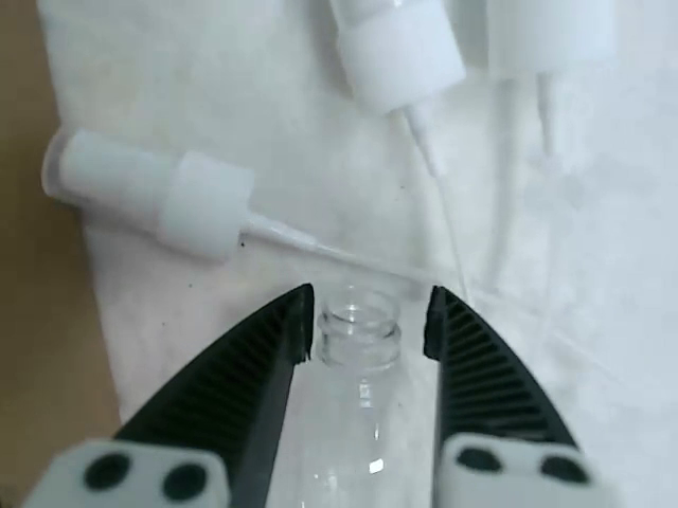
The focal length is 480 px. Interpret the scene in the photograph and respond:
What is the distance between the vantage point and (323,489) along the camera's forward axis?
0.518 ft

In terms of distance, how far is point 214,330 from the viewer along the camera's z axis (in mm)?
140

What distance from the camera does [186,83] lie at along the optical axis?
0.12 meters

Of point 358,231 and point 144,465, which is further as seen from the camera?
point 358,231

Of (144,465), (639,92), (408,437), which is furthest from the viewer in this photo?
(408,437)

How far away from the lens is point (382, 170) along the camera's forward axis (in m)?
0.12

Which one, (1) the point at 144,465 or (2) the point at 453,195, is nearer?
(1) the point at 144,465

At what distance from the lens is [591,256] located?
0.13 meters

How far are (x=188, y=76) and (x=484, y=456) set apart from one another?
10.4cm

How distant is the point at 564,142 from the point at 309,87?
0.209 ft

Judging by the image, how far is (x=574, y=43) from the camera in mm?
101

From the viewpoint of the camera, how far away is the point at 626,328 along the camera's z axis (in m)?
0.14

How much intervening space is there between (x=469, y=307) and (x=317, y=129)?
5.9cm

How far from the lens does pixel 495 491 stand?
2.81 inches

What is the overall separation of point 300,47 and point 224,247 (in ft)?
0.17

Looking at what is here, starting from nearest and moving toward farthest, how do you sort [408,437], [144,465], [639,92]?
[144,465] → [639,92] → [408,437]

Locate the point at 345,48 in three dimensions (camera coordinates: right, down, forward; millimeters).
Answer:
(3, -42, 102)

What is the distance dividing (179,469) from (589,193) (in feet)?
0.37

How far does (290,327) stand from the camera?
0.12 meters

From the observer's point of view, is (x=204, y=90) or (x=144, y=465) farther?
(x=204, y=90)

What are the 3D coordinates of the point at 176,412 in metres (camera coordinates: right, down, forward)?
(-0.030, 0.031, 0.091)

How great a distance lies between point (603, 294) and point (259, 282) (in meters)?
0.10

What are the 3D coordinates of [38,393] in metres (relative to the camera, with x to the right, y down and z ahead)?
(-0.065, 0.032, 0.106)
